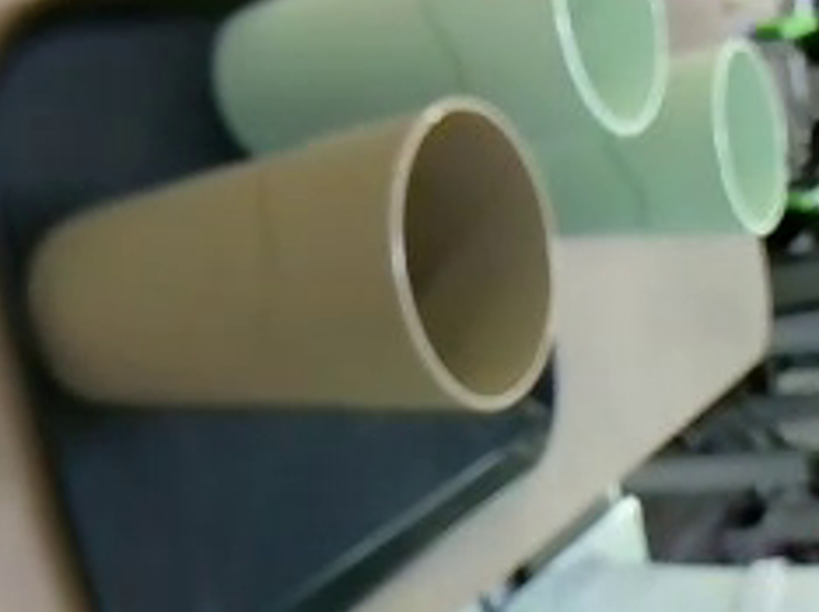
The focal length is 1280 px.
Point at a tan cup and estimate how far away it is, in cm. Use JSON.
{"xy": [365, 267], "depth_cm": 31.3}
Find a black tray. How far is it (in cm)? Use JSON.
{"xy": [232, 529], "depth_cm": 48.0}
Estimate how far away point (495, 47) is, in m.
0.41
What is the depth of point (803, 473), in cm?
260.9
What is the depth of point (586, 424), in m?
0.74
